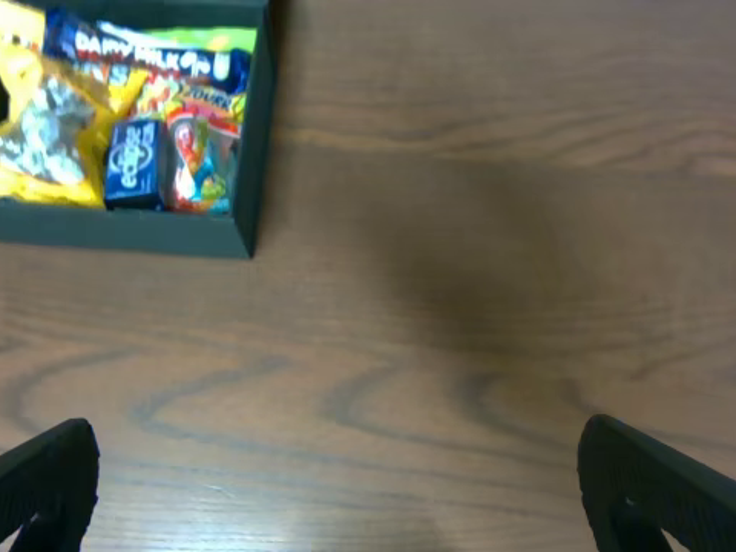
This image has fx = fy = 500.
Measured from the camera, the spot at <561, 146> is 17 in away.
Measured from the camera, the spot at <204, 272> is 15 in away.
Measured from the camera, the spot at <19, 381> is 13 in away.
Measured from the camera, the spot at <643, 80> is 18 in away.
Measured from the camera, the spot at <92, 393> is 14 in away.
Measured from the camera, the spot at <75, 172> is 13 in away.
